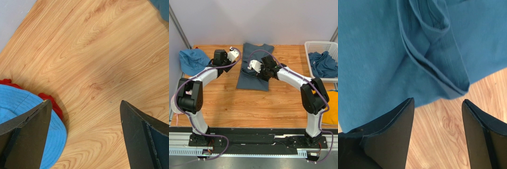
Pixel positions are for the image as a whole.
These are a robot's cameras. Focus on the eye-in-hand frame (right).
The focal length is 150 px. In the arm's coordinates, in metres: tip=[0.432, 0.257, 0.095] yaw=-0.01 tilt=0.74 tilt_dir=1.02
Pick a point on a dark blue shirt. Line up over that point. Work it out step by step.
Dark blue shirt: at (360, 52)
Spot straight below the gripper: (417, 84)
Error right in the image ≈ -0.065 m
Error up in the image ≈ 0.045 m
Image right, in the arm's axes = (cos(yaw), sin(yaw)) = (cos(-0.01), sin(-0.01)) = (1.000, -0.010)
Image up, in the arm's axes = (-sin(yaw), cos(yaw)) = (0.010, 1.000)
Move = error right * image right + error up * image up = -0.065 * (1.000, -0.010) + 0.045 * (0.010, 1.000) = (-0.065, 0.046) m
Target = tip + move = (0.432, 0.257) + (-0.065, 0.046) = (0.367, 0.303) m
Distance to move = sqrt((-0.065)^2 + 0.046^2) = 0.080 m
Lined up before the move (within 0.02 m)? 0.080 >= 0.02, so no
